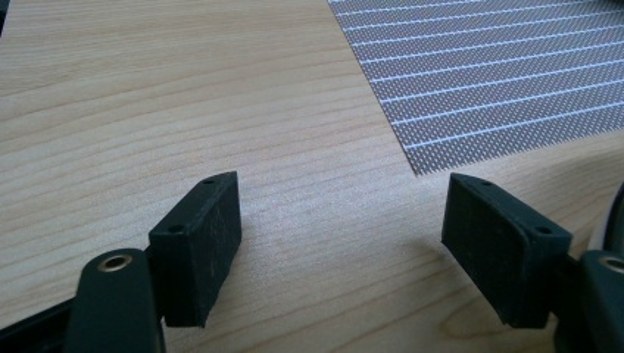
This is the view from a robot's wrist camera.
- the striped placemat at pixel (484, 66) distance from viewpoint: 15.8 centimetres
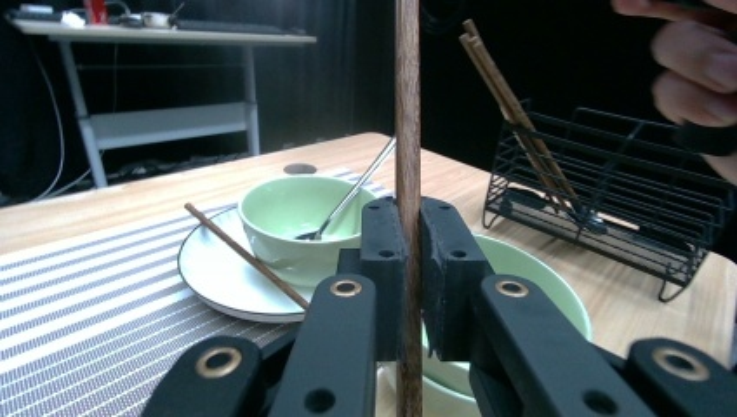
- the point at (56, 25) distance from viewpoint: 113.8 centimetres
